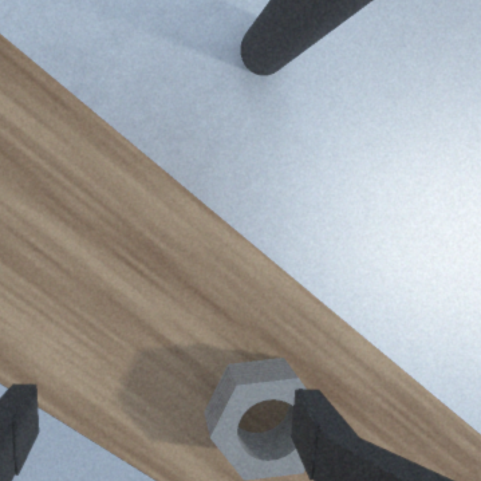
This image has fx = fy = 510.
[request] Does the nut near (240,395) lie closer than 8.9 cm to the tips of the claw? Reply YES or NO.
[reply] YES
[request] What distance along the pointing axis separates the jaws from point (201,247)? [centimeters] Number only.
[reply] 7.1
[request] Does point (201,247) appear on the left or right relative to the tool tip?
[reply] right
